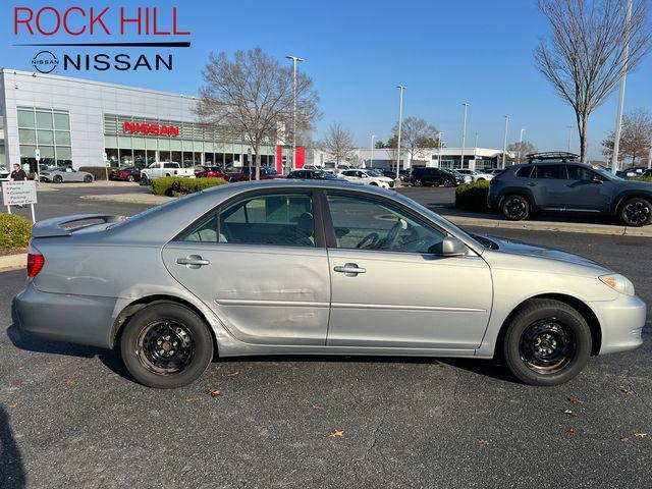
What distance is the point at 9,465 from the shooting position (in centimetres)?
278

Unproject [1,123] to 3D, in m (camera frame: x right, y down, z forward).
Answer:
(-28.00, -10.42, 43.00)

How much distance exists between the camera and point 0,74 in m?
42.0

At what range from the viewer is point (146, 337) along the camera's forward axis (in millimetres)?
3701

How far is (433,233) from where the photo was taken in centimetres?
375

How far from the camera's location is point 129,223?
149 inches

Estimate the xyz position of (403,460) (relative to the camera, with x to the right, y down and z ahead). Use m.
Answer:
(0.45, 1.25, 2.88)

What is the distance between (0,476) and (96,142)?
5113 cm

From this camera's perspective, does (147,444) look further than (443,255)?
No

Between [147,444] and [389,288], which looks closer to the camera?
[147,444]

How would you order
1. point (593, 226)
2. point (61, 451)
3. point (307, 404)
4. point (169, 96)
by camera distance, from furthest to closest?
point (169, 96) > point (593, 226) > point (307, 404) > point (61, 451)

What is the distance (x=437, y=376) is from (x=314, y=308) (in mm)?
1215

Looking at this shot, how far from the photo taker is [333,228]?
374cm

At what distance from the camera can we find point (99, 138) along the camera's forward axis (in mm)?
48312

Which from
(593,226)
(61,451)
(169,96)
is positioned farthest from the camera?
(169,96)

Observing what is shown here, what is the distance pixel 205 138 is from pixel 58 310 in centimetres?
5453

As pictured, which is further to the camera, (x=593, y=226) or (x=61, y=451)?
(x=593, y=226)

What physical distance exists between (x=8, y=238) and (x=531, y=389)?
8.89 metres

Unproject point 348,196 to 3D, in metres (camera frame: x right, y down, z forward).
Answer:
(0.18, -0.37, 3.82)

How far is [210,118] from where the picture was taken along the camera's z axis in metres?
33.9

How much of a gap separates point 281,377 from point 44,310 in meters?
1.83

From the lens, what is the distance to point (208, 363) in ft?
12.1

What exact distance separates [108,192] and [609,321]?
105 feet
